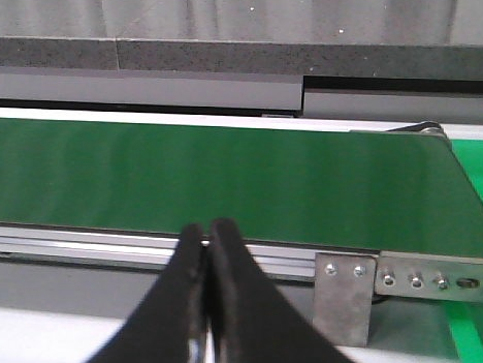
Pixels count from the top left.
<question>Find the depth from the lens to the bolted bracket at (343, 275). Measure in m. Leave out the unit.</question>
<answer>0.298</answer>
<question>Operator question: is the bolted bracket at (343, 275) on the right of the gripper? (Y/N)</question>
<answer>Y.</answer>
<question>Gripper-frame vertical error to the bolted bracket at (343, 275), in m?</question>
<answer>down by 0.117</answer>
